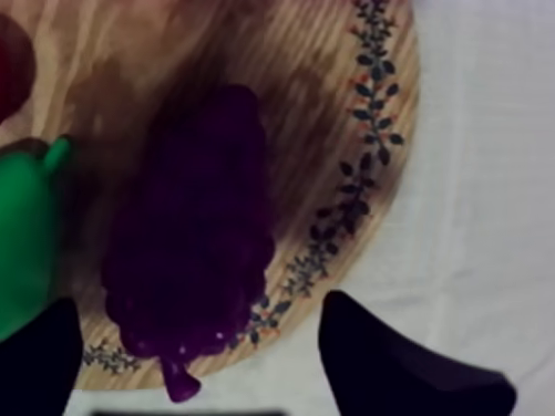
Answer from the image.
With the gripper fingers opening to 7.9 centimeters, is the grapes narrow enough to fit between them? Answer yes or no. Yes.
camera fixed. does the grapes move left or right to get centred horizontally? right
